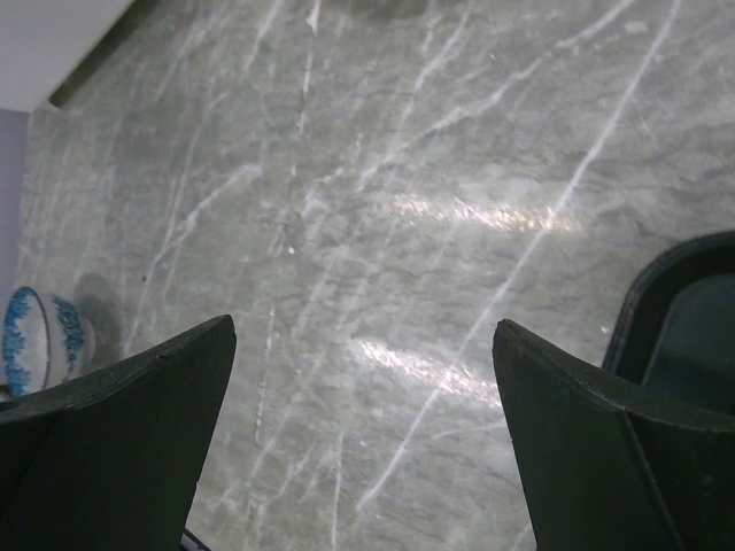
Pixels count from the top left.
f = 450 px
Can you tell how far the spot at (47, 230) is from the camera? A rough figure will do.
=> 55 cm.
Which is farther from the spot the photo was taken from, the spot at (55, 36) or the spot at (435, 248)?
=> The spot at (55, 36).
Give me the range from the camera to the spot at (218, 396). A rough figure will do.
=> 14 cm.
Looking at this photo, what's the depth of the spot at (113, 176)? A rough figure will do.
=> 46 cm.
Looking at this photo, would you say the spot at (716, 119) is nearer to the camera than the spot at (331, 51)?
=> Yes.
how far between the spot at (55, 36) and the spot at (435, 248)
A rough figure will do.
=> 43 cm.
